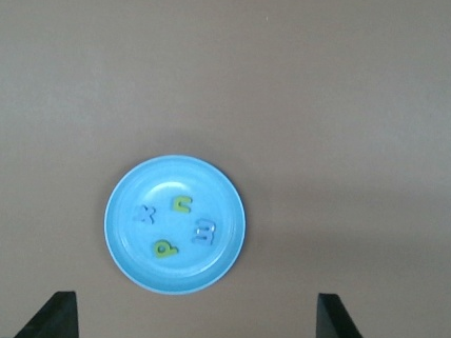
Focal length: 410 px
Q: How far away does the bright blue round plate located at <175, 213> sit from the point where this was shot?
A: Depth: 60.0 cm.
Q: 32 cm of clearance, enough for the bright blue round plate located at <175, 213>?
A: yes
